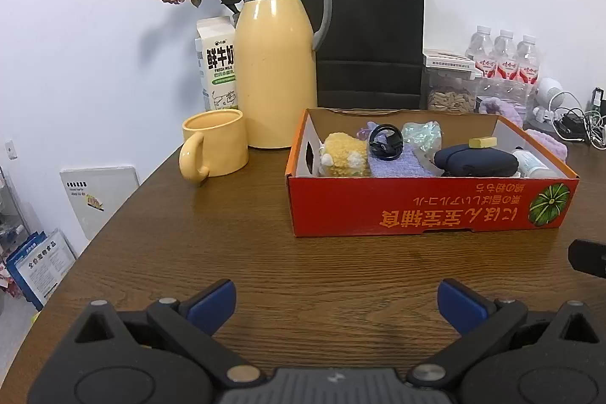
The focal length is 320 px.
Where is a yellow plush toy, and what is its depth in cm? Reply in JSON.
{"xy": [344, 156], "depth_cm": 35.4}
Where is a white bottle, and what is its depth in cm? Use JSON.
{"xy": [532, 166], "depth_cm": 31.8}
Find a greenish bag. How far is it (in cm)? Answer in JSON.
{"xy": [422, 132], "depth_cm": 43.5}
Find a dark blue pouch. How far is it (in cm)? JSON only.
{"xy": [477, 161], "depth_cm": 31.1}
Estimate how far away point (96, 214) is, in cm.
94.6
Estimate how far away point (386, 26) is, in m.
0.536
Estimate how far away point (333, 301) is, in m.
0.252
